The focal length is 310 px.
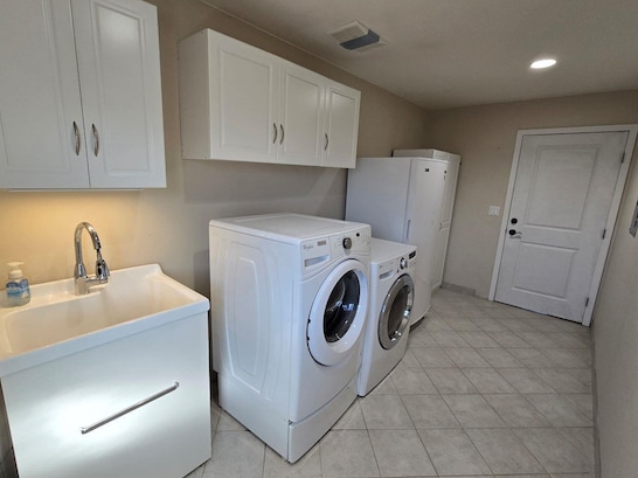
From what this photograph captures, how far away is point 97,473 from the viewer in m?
1.14

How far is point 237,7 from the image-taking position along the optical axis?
1.79 meters

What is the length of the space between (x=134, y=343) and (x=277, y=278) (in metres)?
0.63

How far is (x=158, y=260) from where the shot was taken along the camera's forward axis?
176cm

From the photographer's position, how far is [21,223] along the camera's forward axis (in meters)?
1.31

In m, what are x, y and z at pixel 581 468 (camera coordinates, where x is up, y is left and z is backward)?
(-1.22, -1.39, -1.65)

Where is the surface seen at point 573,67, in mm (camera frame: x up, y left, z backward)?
(1310, -1940, -2444)

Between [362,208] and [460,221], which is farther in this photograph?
[460,221]

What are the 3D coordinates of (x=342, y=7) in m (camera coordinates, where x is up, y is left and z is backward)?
(1.26, -0.13, -1.73)

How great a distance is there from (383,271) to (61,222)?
5.65ft

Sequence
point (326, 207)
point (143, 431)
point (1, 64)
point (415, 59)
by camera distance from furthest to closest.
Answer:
1. point (326, 207)
2. point (415, 59)
3. point (143, 431)
4. point (1, 64)

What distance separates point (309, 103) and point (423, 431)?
2.17 meters

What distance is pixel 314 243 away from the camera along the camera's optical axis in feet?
4.73

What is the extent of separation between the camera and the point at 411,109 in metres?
3.79

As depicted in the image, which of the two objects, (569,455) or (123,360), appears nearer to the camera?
(123,360)

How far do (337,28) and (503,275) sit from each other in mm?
3311

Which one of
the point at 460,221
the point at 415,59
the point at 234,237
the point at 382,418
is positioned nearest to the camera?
the point at 234,237

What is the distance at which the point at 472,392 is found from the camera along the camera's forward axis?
2.21 meters

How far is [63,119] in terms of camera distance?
115 cm

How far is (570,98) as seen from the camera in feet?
10.6

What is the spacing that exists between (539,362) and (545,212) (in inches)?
67.3

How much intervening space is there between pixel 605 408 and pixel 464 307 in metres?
1.92
